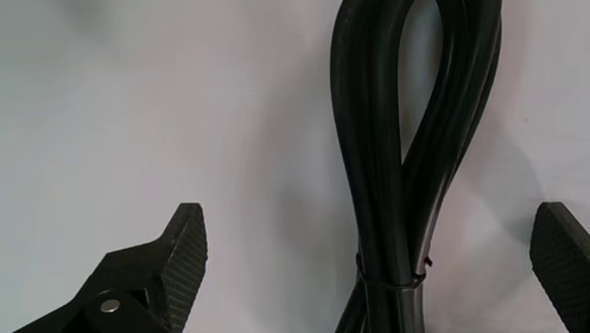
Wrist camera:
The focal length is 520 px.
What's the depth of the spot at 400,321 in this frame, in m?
around 0.149 meters
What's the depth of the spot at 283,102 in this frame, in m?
around 0.178 meters
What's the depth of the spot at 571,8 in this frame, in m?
around 0.139 meters
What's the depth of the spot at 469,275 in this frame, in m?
around 0.171 meters
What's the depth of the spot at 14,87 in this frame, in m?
around 0.217 meters
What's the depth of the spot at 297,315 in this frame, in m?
around 0.199 meters
